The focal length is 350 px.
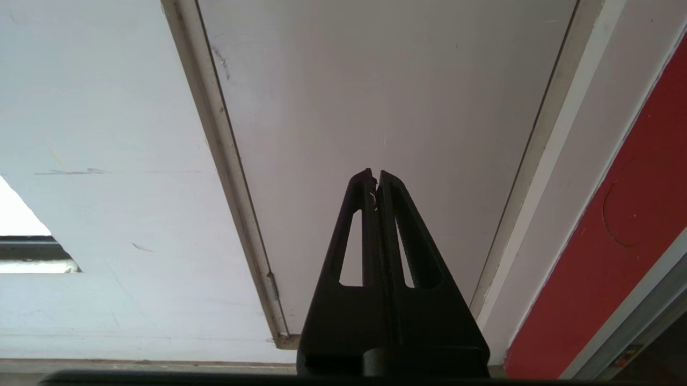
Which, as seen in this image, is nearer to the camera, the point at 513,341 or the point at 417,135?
the point at 417,135

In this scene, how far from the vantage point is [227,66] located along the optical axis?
0.507m

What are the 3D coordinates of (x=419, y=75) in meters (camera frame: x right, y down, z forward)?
(0.110, -0.177, 0.511)

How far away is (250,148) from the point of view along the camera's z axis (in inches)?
23.56

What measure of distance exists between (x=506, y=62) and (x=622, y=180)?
0.852 feet

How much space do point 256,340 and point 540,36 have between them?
3.159 feet

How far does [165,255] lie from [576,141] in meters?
0.809

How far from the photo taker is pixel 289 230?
0.726m

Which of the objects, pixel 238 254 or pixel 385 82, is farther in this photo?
pixel 238 254

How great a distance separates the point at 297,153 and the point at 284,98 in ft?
0.330

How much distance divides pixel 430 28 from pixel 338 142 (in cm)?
22.0

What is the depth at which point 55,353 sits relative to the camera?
108.4 cm

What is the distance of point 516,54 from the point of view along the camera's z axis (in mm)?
489

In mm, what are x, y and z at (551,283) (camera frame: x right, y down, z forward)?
(434, 185, 727)

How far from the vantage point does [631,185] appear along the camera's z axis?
51.2 cm

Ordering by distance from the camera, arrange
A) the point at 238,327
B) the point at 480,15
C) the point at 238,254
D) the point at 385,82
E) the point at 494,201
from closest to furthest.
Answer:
the point at 480,15, the point at 385,82, the point at 494,201, the point at 238,254, the point at 238,327

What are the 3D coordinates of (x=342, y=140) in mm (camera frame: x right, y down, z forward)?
(-5, -93, 585)

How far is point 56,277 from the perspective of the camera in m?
0.822

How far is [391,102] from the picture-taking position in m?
0.539

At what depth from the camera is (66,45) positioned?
1.554 ft

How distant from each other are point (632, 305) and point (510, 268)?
23.7cm

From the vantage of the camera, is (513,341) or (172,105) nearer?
(172,105)

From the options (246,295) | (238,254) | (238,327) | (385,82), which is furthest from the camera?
(238,327)
